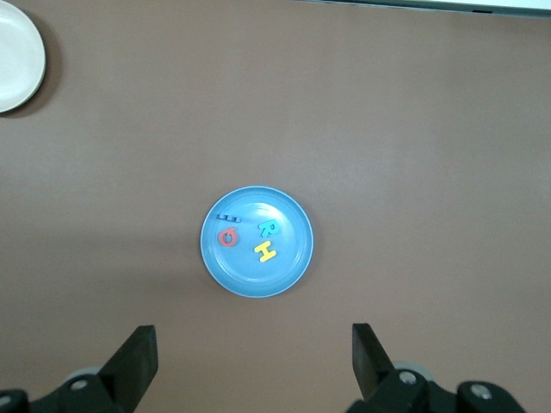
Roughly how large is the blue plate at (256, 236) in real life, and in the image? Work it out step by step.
Physical size ≈ 19.7 cm
Edge pixels: (256, 186), (256, 297)
Apparent size = 297 - 186 = 111 px
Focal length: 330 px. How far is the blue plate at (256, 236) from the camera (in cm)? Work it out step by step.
Depth = focal length · physical size / apparent size = 330 · 19.7 / 111 = 58.6 cm
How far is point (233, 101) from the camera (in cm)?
60.2
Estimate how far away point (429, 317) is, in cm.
61.5
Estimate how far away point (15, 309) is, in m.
0.608
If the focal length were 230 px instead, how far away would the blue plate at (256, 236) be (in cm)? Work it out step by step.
Depth = focal length · physical size / apparent size = 230 · 19.7 / 111 = 40.8 cm
